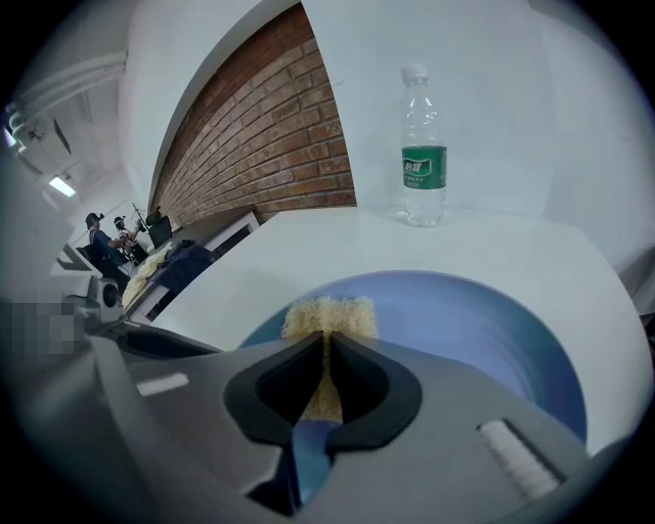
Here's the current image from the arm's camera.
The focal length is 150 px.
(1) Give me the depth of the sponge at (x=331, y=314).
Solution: 4.6 in
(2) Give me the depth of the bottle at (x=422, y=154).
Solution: 6.2 in
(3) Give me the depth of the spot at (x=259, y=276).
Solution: 9.2 in
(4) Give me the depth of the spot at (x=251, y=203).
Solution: 31.1 in
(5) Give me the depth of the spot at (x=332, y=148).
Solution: 18.0 in
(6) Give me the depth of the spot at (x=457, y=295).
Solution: 3.9 in
